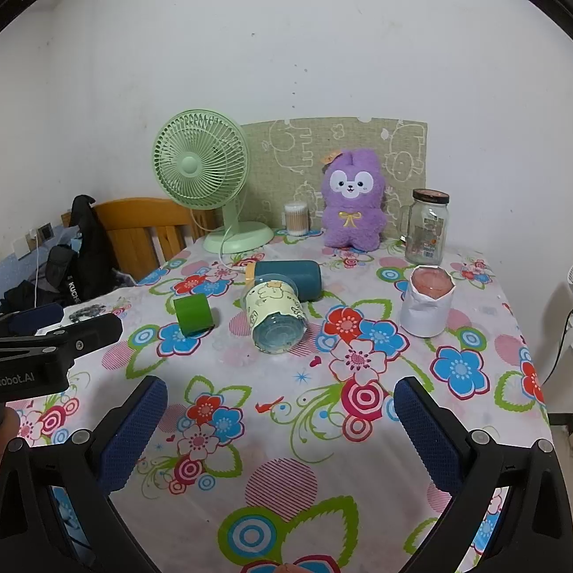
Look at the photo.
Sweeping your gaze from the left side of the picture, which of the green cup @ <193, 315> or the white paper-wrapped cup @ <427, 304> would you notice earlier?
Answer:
The green cup
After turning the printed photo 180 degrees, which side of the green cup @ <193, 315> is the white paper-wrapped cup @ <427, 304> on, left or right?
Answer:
Left
